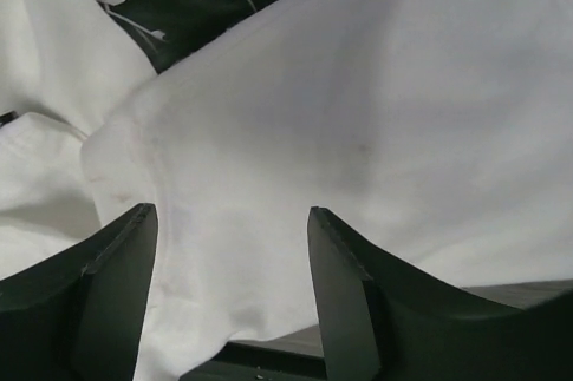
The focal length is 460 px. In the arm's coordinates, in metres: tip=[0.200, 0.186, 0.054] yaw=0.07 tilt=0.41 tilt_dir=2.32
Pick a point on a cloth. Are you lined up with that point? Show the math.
Cloth: pixel (421, 94)
Spot straight below the gripper: (254, 164)
Error right in the picture: about 0.055 m
Error up in the picture: about 0.032 m
Picture right, in the arm's axes = (cos(yaw), sin(yaw)) = (cos(0.07), sin(0.07)) = (0.998, 0.070)
Picture up, in the arm's axes = (-sin(yaw), cos(yaw)) = (-0.070, 0.998)
Move = error right * picture right + error up * picture up = 0.055 * (0.998, 0.070) + 0.032 * (-0.070, 0.998) = (0.053, 0.036) m
Goal = tip + move = (0.200, 0.186) + (0.053, 0.036) = (0.253, 0.222) m
Length of the move = sqrt(0.053^2 + 0.036^2) = 0.064 m
Lined up (within 0.02 m)? 0.064 >= 0.02, so no
